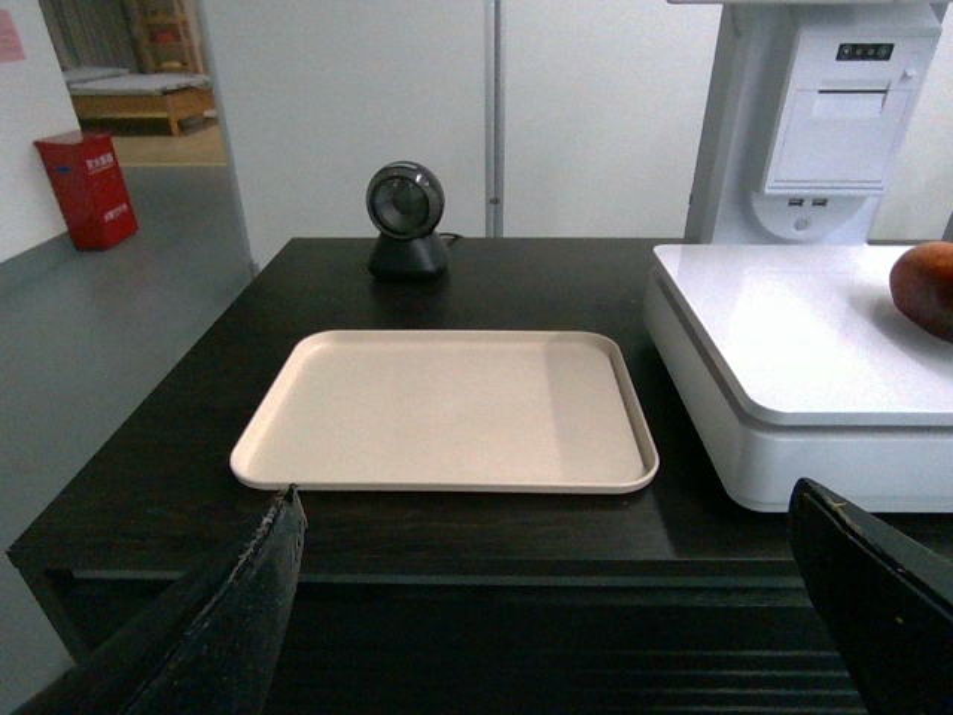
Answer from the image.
Which way is the dark red mango at pixel (x=926, y=291) from the gripper, left or right?
=> right
tcp to the dark red mango at pixel (x=926, y=291) along the approach axis, how far
I need it in cm.
=> 29.7 cm
